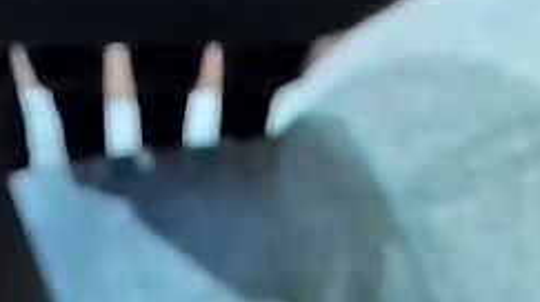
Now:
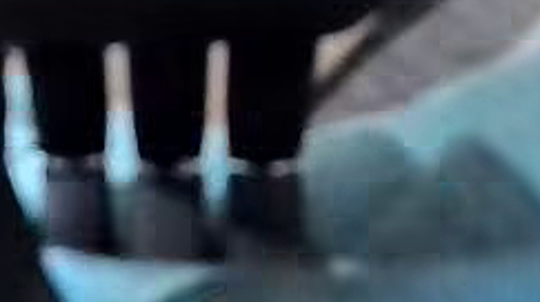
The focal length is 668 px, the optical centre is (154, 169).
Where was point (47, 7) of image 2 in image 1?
on the gripper
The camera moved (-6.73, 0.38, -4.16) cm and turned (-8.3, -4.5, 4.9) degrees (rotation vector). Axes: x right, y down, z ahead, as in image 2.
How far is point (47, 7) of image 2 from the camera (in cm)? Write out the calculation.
In image 1: it moves with the camera, so can't triangulate
Depth by eye ~ 6.4 cm
